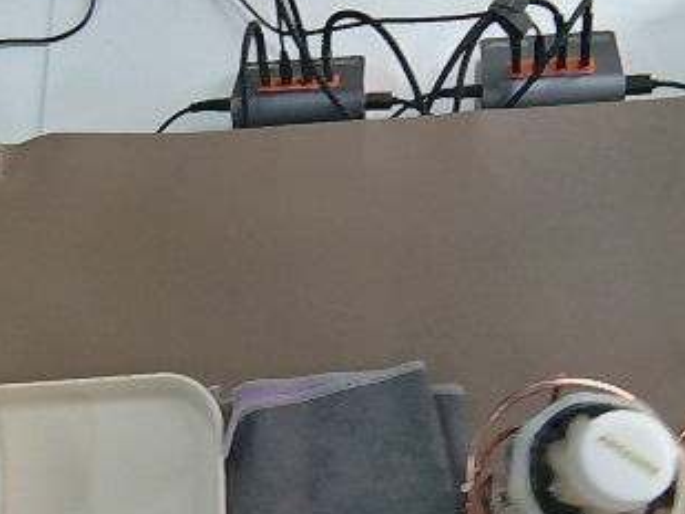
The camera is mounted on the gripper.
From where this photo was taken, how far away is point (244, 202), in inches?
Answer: Looks like 24.1 inches.
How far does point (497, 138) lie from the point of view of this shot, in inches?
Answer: I'd say 24.2 inches.
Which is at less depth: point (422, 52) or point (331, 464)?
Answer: That would be point (331, 464).
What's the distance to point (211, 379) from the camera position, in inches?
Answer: 22.4 inches or so.
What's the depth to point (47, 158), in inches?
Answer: About 24.9 inches.
